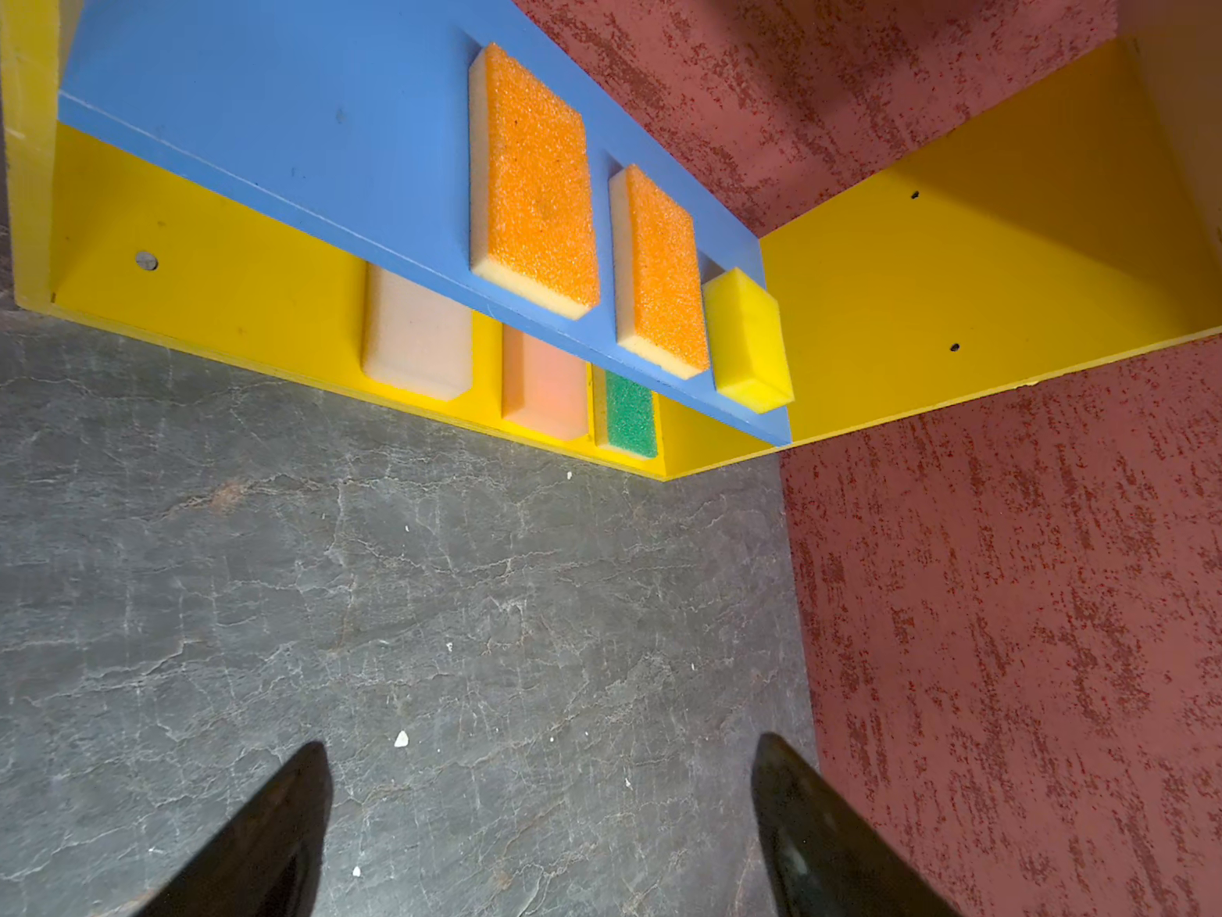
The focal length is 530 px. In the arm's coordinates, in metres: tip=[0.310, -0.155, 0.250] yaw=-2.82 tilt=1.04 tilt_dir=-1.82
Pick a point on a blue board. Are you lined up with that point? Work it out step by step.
Blue board: at (300, 105)
Where the gripper would land if lowered straight down: (205, 707)
Error right in the picture ≈ -0.038 m, after correcting for the viewing angle (in raw pixels, the point is right of the landing spot)
Error up in the picture ≈ 0.210 m
Picture right, in the arm's axes = (cos(yaw), sin(yaw)) = (cos(-2.82), sin(-2.82)) = (-0.949, -0.316)
Picture up, in the arm's axes = (-sin(yaw), cos(yaw)) = (0.316, -0.949)
Move = error right × picture right + error up × picture up = -0.038 × (-0.949, -0.316) + 0.210 × (0.316, -0.949) = (0.102, -0.187) m
Target = tip + move = (0.310, -0.155) + (0.102, -0.187) = (0.412, -0.342) m
Length of the move = √(0.102² + (-0.187)²) = 0.213 m
Lined up (within 0.02 m)? 0.213 ≥ 0.02, so no
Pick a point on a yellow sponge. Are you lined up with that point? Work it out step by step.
Yellow sponge: at (753, 379)
Where the gripper would land if lowered straight down: (205, 707)
Error right in the picture ≈ 0.267 m
Error up in the picture ≈ 0.195 m
Picture right, in the arm's axes = (cos(yaw), sin(yaw)) = (cos(-2.82), sin(-2.82)) = (-0.949, -0.316)
Picture up, in the arm's axes = (-sin(yaw), cos(yaw)) = (0.316, -0.949)
Move = error right × picture right + error up × picture up = 0.267 × (-0.949, -0.316) + 0.195 × (0.316, -0.949) = (-0.192, -0.269) m
Target = tip + move = (0.310, -0.155) + (-0.192, -0.269) = (0.118, -0.424) m
Length of the move = √((-0.192)² + (-0.269)²) = 0.330 m
Lined up (within 0.02 m)? 0.330 ≥ 0.02, so no
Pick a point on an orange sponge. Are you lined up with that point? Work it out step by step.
Orange sponge: at (529, 154)
Where the gripper would land if lowered straight down: (205, 707)
Error right in the picture ≈ 0.062 m
Error up in the picture ≈ 0.243 m
Picture right, in the arm's axes = (cos(yaw), sin(yaw)) = (cos(-2.82), sin(-2.82)) = (-0.949, -0.316)
Picture up, in the arm's axes = (-sin(yaw), cos(yaw)) = (0.316, -0.949)
Move = error right × picture right + error up × picture up = 0.062 × (-0.949, -0.316) + 0.243 × (0.316, -0.949) = (0.018, -0.250) m
Target = tip + move = (0.310, -0.155) + (0.018, -0.250) = (0.328, -0.405) m
Length of the move = √(0.018² + (-0.250)²) = 0.251 m
Lined up (within 0.02 m)? 0.251 ≥ 0.02, so no
